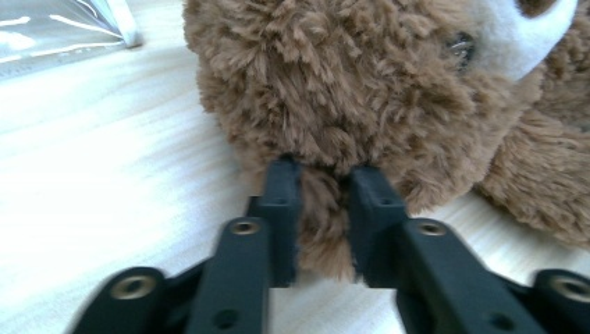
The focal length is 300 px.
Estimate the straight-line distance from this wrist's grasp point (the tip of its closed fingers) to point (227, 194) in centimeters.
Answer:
5.1

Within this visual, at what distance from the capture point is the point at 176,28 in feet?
0.666

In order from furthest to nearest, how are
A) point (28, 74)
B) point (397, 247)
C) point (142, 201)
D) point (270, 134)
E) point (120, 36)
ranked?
point (120, 36) > point (28, 74) > point (142, 201) > point (270, 134) > point (397, 247)

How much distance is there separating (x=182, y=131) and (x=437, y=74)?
0.123 meters

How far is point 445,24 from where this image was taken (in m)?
0.078

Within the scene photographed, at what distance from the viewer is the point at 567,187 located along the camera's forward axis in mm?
131

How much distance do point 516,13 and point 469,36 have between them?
2.2 cm

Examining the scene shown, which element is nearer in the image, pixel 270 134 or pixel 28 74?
pixel 270 134

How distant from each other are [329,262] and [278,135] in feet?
0.144

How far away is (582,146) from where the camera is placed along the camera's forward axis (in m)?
0.145

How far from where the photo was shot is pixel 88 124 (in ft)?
0.485

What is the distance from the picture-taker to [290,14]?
0.263ft

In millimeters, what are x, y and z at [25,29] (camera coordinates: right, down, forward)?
(-156, -80, 174)

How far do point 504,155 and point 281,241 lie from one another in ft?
0.414

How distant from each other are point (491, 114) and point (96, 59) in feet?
0.651

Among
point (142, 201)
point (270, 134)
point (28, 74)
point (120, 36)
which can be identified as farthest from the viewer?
point (120, 36)

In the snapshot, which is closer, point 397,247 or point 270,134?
point 397,247

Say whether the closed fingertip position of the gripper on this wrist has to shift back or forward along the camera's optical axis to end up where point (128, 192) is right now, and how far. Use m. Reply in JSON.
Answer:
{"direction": "forward", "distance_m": 0.020}

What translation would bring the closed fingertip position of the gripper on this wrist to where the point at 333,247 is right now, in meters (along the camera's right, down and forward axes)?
(0.003, 0.018, -0.018)

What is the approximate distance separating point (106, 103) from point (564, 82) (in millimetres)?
224

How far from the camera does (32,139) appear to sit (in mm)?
137

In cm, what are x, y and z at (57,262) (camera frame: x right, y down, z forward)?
(-8.9, 3.6, 11.2)

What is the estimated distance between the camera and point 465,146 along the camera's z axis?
9.3 centimetres

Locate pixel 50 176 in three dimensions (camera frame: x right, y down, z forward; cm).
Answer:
(-10.6, 0.4, 13.0)

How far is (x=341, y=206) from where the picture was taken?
93mm

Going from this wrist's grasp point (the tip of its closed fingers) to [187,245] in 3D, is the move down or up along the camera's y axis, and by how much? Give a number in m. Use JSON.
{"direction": "down", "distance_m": 0.025}

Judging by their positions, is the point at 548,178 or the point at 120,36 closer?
the point at 548,178
